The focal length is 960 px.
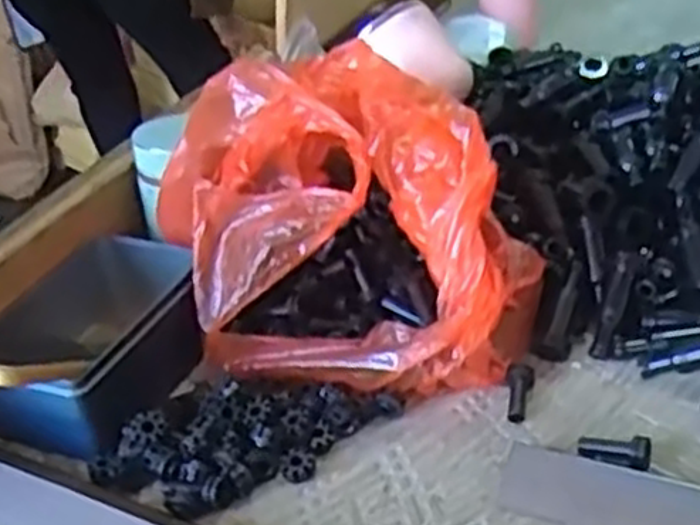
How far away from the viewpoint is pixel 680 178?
647 mm

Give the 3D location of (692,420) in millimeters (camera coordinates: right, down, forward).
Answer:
(198, 92, 549)

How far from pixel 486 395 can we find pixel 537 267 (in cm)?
8.6

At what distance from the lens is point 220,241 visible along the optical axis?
0.617 m

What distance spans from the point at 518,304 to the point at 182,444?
221 mm

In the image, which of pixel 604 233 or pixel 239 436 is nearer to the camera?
pixel 239 436

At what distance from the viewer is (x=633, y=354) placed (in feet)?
1.953

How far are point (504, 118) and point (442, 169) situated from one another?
168 mm

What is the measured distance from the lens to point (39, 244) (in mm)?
620

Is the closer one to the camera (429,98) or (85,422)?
(85,422)

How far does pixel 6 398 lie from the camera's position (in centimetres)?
55.3

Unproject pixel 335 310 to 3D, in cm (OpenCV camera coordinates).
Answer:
(-0.9, 3.2, 64.9)

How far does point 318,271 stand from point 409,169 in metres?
0.096

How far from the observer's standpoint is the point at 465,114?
636mm

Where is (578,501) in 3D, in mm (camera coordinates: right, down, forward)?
(118, 124, 490)

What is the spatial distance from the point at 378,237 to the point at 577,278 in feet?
0.453

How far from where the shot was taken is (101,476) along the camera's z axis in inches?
21.39

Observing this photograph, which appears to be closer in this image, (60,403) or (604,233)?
(60,403)

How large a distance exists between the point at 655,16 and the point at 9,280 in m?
0.872

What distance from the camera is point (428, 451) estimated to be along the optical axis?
1.797ft

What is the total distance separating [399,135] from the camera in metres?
0.616
